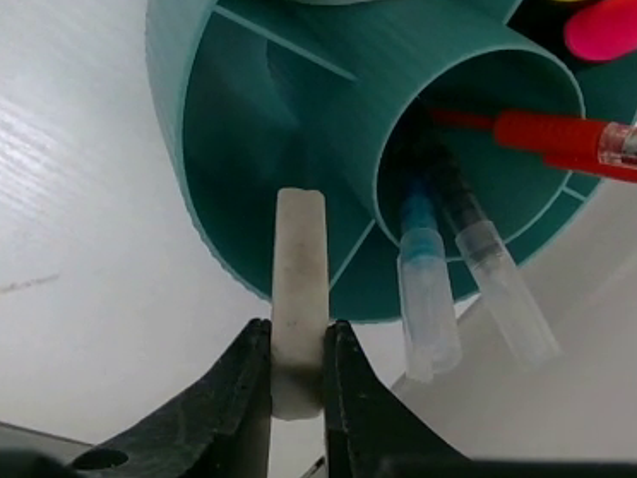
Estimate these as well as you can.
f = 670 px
<question>Along the viewing direction, how far away is point 516,16?</question>
<answer>7.8 inches</answer>
<question>Say the depth of point 17,53.</question>
<answer>9.1 inches</answer>
<question>camera to point 341,233 distance pls</question>
<answer>8.2 inches</answer>
<question>Compute the norm of the vector from point 173,143 to point 444,336.</question>
<answer>3.2 inches</answer>
<question>What is the distance between the camera and point 173,143?</question>
<answer>6.6 inches</answer>
<question>Which one is more in the foreground, point 550,137 or point 444,336?</question>
<answer>point 444,336</answer>
<question>Estimate the distance between the camera and point 577,41.</question>
<answer>7.6 inches</answer>
